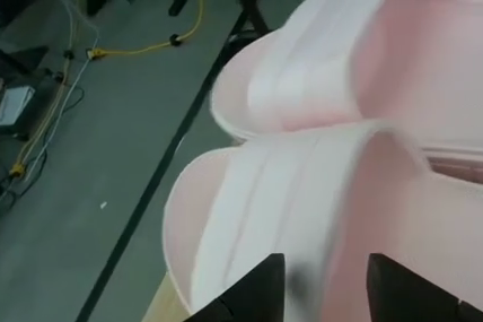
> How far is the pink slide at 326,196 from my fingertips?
~2.3 centimetres
